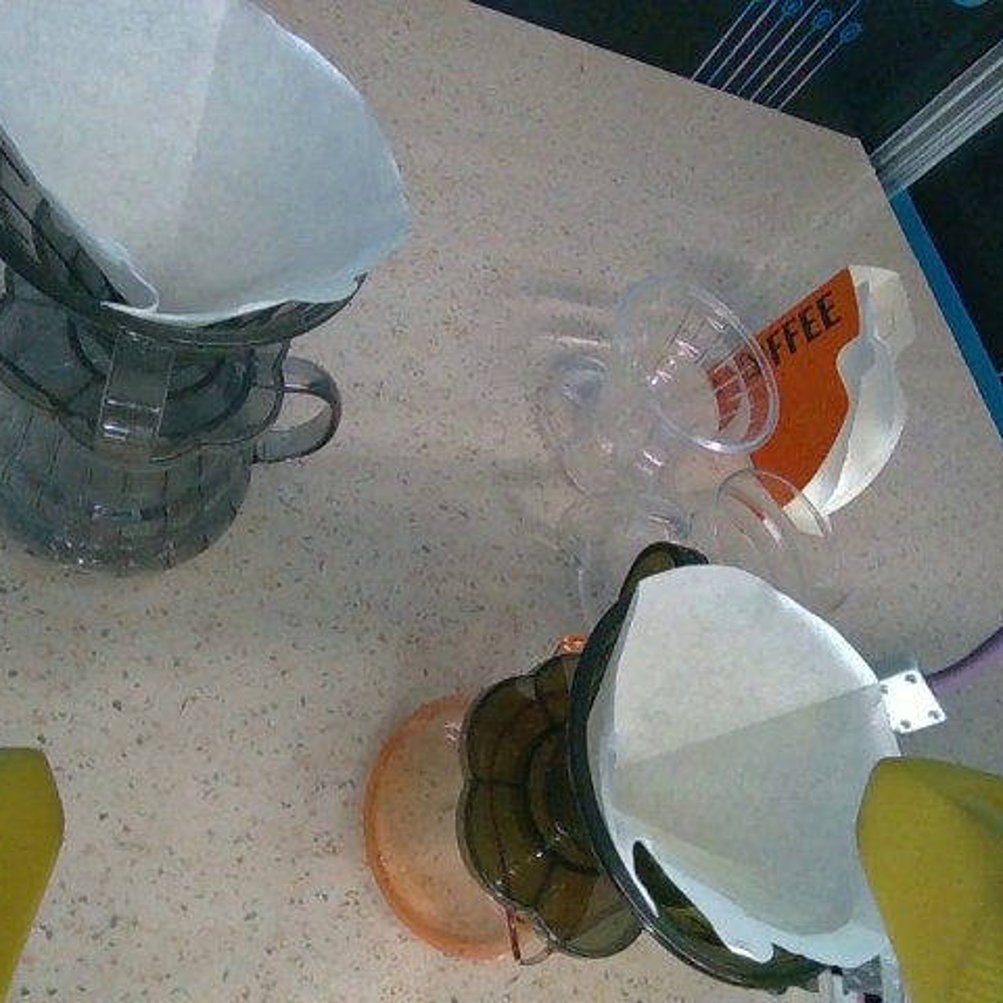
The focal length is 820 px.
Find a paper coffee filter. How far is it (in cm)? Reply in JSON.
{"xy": [740, 730], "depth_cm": 23.6}
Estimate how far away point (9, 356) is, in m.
0.243
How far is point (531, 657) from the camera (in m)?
0.399
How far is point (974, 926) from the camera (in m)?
0.074
